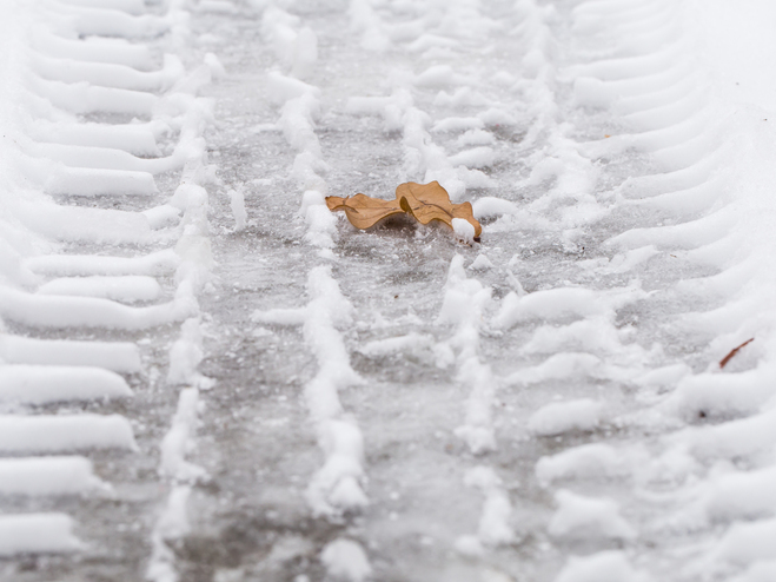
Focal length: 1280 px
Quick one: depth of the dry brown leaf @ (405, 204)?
Approximately 67.3 cm

